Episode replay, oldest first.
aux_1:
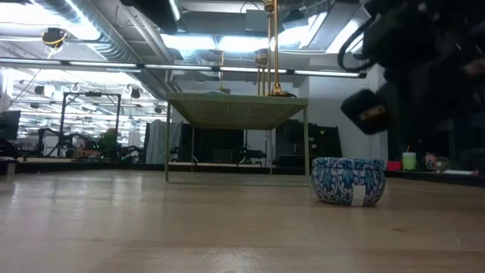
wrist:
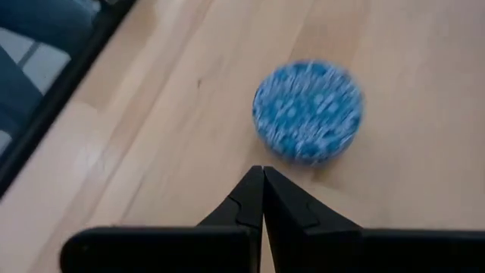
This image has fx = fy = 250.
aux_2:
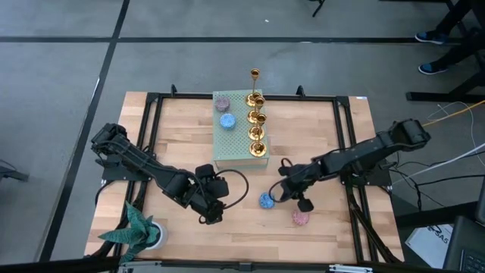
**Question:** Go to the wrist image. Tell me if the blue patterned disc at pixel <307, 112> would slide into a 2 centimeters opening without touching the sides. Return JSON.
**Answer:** {"answer": false}

